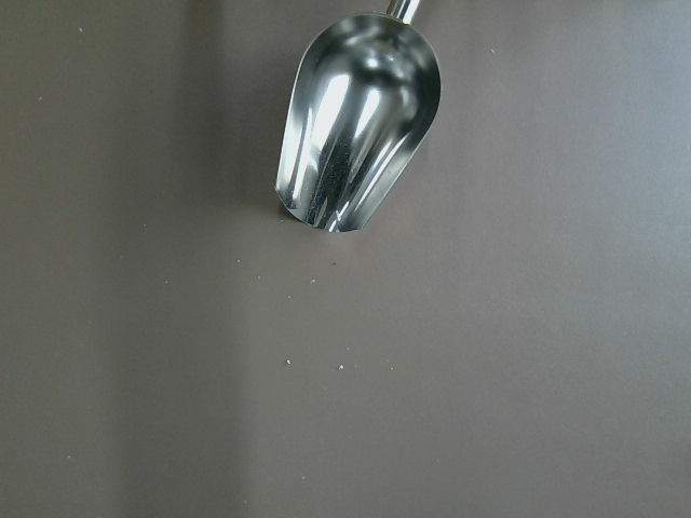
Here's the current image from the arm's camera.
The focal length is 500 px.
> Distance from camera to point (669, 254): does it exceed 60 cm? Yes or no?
no
